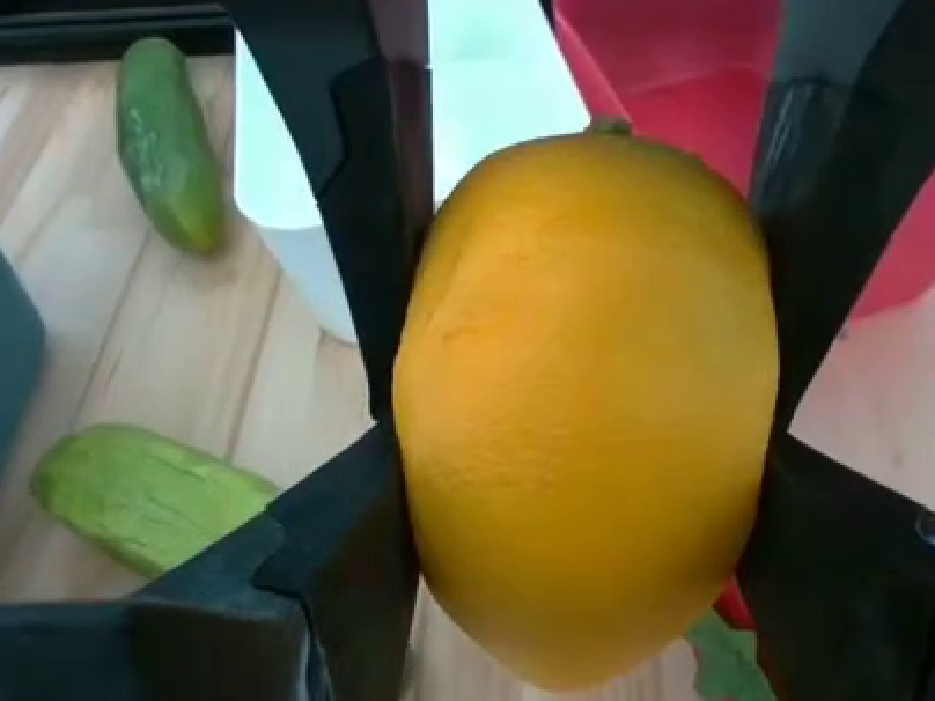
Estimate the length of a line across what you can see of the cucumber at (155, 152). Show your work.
True size ≈ 4.0 cm
Opposite edges: (124, 163), (207, 136)
Size in pixels = sqrt((207 - 124)^2 + (163 - 136)^2) = 87 px
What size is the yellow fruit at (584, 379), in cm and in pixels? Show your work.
True size ≈ 7.2 cm
Opposite edges: (534, 683), (626, 136)
Size in pixels = sqrt((626 - 534)^2 + (683 - 136)^2) = 555 px
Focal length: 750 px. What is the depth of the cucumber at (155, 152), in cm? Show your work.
Distance from the camera = focal length * true size / size in pixels = 750 * 4.0 / 87 = 34.5 cm
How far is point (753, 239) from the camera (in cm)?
9.5
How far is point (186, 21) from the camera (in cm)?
44.0
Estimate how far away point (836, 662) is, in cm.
7.2
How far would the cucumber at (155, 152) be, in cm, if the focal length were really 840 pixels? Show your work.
Distance from the camera = focal length * true size / size in pixels = 840 * 4.0 / 87 = 38.6 cm
